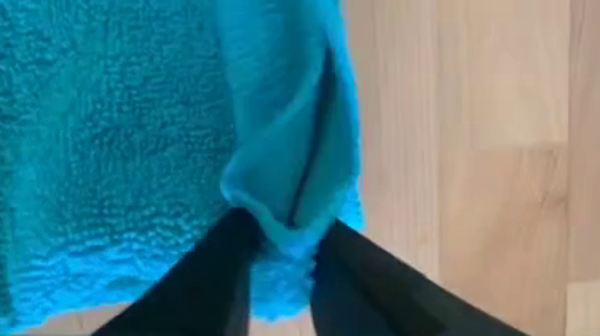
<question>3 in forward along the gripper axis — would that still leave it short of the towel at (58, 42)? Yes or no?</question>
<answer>no</answer>
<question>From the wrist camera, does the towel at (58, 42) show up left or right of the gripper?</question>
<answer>Easy: left.</answer>
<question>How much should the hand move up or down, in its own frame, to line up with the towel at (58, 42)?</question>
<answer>Move the gripper 1.5 in up.</answer>
